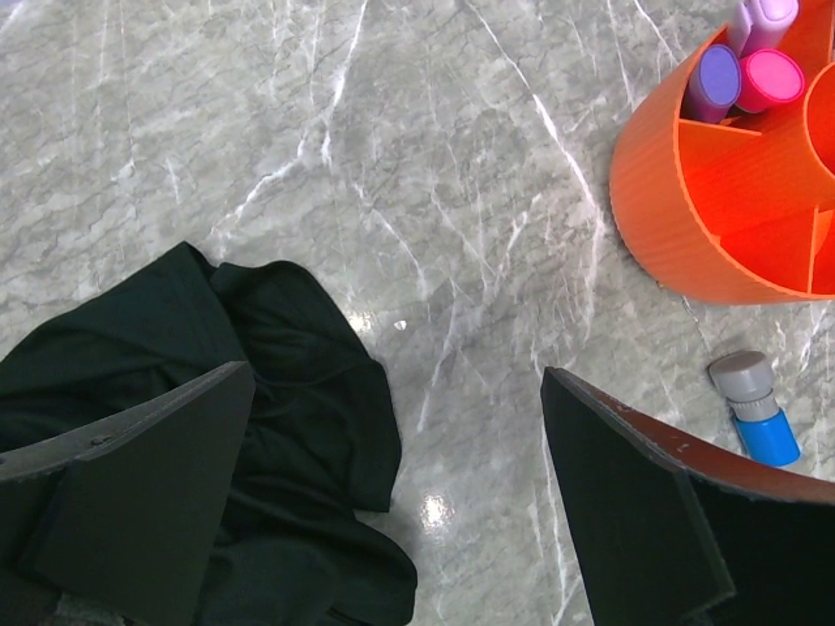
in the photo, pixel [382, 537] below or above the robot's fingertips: below
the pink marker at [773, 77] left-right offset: right by 15.4 cm
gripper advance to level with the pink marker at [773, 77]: 13.2 cm
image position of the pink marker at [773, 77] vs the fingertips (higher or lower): higher
